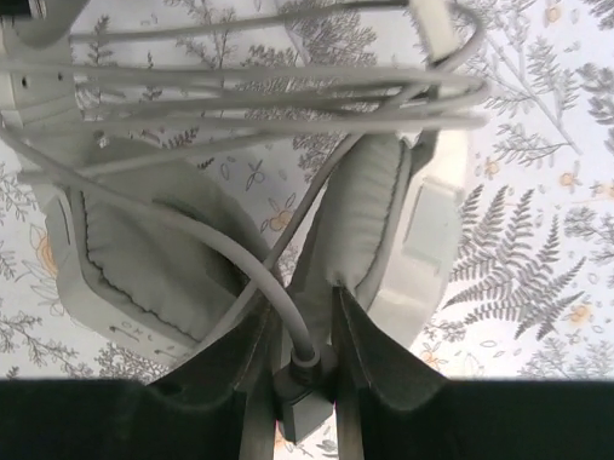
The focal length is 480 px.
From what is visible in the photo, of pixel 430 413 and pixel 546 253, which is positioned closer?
pixel 430 413

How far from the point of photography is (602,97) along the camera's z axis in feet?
1.025

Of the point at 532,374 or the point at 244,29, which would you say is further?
the point at 532,374

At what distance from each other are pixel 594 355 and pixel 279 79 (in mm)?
323

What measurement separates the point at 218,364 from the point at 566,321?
352 millimetres

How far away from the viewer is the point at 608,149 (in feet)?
1.062

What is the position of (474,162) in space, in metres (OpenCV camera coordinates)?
(0.111, -0.044, 0.314)

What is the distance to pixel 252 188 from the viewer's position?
300mm

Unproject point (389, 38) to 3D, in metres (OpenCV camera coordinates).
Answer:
(0.049, -0.115, 0.285)

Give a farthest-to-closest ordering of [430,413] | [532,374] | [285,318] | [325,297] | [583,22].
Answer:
[532,374], [583,22], [325,297], [285,318], [430,413]

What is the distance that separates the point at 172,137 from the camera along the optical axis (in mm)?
285

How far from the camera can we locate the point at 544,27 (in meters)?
0.295

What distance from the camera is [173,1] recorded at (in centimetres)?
26.6

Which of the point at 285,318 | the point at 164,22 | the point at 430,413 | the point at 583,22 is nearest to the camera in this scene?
the point at 430,413

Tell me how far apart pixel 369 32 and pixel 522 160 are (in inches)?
5.26

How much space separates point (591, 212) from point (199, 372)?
34.0 cm

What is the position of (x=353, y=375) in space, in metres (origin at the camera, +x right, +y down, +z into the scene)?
(0.008, 0.025, 0.081)

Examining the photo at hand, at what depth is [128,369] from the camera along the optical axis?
1.066 ft

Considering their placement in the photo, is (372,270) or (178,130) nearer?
(372,270)

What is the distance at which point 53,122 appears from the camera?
0.586ft

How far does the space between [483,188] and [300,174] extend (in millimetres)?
125

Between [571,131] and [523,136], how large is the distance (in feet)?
0.113

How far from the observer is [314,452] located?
1.194ft
